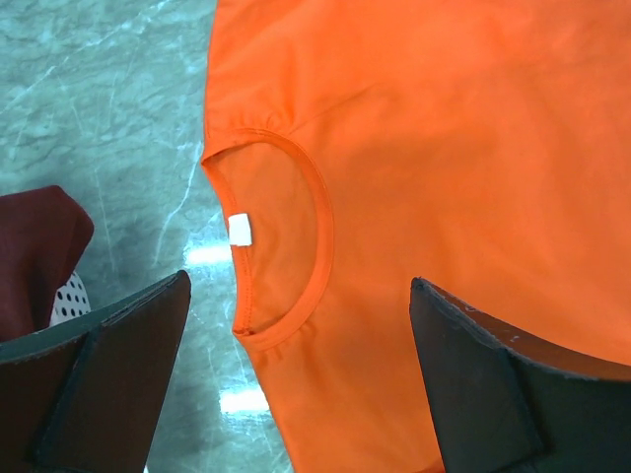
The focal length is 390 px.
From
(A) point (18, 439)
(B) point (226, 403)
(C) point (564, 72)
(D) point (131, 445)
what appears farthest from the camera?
(C) point (564, 72)

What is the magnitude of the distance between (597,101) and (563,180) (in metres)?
0.08

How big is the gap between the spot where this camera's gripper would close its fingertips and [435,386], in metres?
0.06

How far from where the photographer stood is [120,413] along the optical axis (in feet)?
0.32

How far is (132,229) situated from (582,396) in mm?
328

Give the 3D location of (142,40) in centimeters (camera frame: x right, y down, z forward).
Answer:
(-15.1, -17.4, 33.5)

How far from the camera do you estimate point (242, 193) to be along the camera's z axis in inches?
12.62

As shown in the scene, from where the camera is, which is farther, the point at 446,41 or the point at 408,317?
the point at 446,41

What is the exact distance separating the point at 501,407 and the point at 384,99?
293 millimetres

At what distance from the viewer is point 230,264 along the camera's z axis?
31.6cm

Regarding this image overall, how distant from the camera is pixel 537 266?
1.026ft

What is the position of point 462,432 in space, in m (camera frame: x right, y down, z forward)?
(0.037, 0.048, 0.095)

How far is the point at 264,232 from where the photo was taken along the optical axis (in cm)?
31.7

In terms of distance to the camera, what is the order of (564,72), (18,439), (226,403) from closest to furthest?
1. (18,439)
2. (226,403)
3. (564,72)

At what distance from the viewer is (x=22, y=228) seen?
0.655 feet

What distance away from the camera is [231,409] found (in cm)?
30.6

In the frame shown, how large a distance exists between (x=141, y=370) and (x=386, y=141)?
268 millimetres

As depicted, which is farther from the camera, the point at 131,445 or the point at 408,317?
the point at 408,317

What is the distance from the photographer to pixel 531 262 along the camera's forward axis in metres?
0.31

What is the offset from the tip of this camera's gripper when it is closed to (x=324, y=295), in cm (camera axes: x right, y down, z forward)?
(1.4, 2.7, 16.1)

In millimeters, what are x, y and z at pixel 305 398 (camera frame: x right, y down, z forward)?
(-7, 125, 302)

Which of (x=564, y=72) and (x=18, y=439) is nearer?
(x=18, y=439)

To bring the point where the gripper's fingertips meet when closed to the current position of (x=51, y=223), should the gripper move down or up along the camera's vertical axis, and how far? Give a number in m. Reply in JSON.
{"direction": "up", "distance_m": 0.027}

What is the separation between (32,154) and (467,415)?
0.38 m

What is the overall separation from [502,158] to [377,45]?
0.470 feet

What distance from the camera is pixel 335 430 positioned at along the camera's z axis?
300mm

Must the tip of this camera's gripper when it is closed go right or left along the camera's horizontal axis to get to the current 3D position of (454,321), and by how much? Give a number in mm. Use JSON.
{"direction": "right", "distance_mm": 43}
